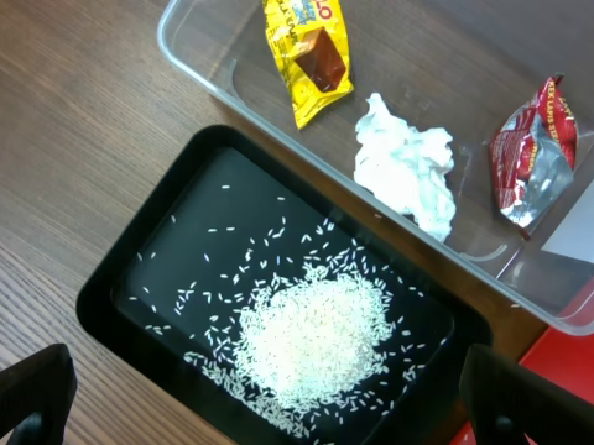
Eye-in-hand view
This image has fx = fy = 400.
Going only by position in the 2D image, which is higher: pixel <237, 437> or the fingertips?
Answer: The fingertips.
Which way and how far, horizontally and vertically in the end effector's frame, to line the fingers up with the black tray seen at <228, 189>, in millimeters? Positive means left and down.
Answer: [36, 48]
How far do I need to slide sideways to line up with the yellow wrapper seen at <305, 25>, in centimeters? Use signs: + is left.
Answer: -2.2
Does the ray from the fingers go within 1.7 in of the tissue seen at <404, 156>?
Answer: Nope.
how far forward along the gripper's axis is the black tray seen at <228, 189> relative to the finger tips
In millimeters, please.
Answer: 238
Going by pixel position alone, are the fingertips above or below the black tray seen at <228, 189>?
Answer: Below.
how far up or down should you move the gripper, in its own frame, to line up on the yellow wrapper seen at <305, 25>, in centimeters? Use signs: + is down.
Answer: -7.4
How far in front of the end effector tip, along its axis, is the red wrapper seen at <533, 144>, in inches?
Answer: 8.0
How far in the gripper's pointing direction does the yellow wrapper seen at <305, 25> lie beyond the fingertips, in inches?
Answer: 9.2
